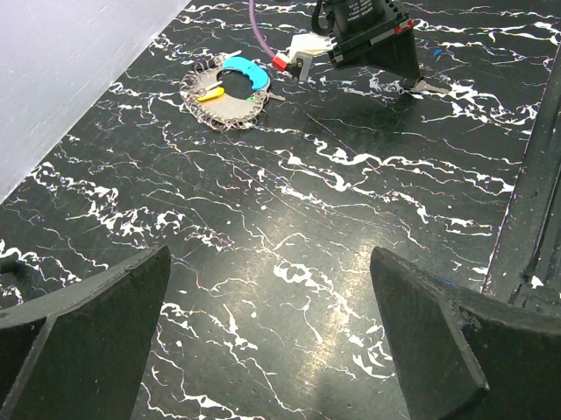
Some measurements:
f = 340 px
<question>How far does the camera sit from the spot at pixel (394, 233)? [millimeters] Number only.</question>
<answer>384</answer>
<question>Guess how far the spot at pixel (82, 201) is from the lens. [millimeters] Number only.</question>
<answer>534</answer>
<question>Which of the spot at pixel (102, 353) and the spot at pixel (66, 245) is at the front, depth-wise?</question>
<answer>spot at pixel (102, 353)</answer>
